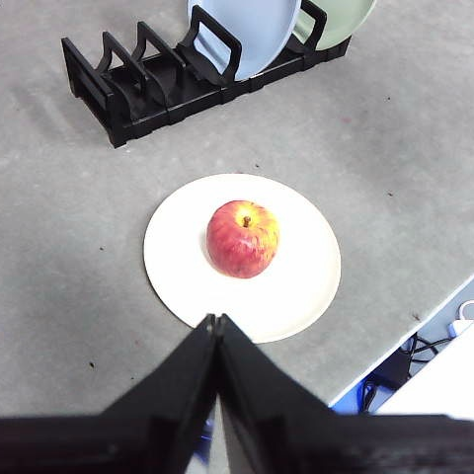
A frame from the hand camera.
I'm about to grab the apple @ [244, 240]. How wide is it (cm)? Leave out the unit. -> 7
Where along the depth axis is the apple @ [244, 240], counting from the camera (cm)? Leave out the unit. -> 43
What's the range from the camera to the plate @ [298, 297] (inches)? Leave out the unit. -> 18
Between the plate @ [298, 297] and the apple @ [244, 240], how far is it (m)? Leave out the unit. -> 0.08
